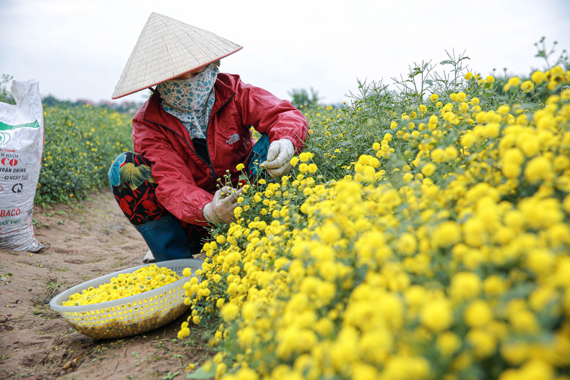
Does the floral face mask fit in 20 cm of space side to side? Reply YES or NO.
NO

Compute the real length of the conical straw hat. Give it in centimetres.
My estimate is 43 cm.

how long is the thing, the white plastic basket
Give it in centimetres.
Best guess, 41 cm.

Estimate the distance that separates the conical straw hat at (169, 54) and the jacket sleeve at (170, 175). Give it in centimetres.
About 41 cm.

